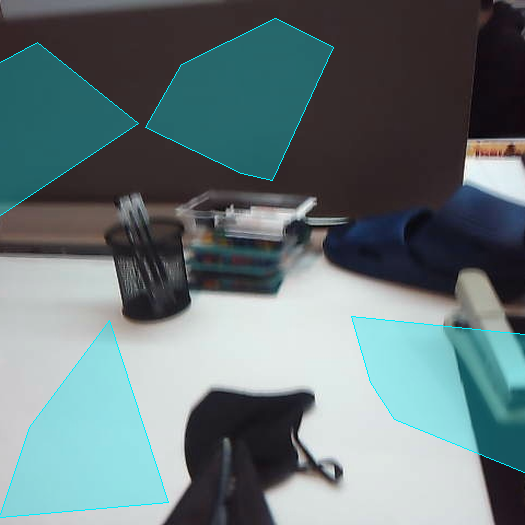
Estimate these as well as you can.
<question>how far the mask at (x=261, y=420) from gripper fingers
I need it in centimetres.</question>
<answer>33.7</answer>
